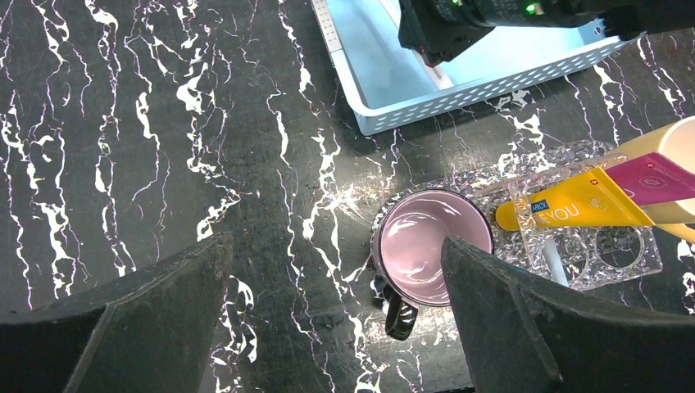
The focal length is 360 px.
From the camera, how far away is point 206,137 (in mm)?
376

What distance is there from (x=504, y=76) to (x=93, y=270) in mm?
433

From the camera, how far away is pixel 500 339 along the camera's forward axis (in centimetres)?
9.5

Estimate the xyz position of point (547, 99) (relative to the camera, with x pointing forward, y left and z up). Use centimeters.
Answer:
(38.1, -22.3, 10.9)

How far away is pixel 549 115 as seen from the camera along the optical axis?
1.240 ft

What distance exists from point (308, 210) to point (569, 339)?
0.307 m

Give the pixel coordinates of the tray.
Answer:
(635, 254)

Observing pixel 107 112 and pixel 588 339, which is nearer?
pixel 588 339

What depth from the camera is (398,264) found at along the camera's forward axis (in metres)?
0.342

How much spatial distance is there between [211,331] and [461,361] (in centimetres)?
29.1

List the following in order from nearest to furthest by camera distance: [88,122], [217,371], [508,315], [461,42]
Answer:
1. [508,315]
2. [461,42]
3. [217,371]
4. [88,122]

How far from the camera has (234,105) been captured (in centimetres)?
38.1

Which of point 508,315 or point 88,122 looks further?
point 88,122

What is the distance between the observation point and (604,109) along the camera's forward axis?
0.378 meters

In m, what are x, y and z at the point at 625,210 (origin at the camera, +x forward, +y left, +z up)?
(0.213, -0.174, -0.007)

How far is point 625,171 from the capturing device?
0.234 meters

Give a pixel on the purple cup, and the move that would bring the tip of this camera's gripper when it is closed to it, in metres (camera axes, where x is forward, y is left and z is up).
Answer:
(430,250), offset (0.195, -0.089, -0.031)

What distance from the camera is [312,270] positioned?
356mm

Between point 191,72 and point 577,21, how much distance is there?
0.357 m

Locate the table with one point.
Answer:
(123, 123)

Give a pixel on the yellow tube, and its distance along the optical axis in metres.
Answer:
[574,209], 0.246 metres
